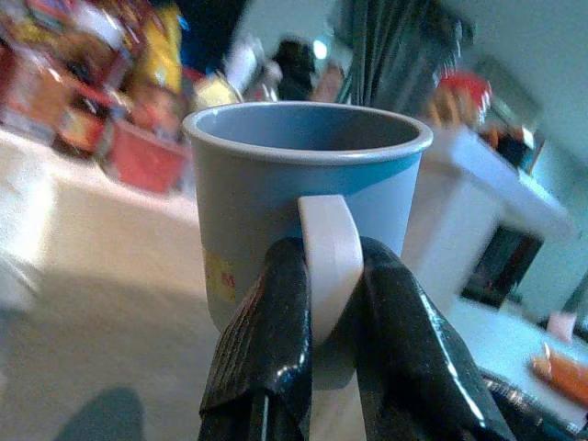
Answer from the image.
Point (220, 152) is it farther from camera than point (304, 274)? yes
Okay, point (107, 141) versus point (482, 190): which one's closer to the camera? point (482, 190)
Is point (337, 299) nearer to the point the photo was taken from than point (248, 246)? yes
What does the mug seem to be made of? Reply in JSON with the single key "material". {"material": "ceramic"}
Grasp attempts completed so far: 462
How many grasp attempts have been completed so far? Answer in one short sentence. So far, 462 grasp attempts have been completed.
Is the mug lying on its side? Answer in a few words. No, it's upright.
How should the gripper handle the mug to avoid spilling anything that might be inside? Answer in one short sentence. Hold it firmly by the handle and keep it upright.
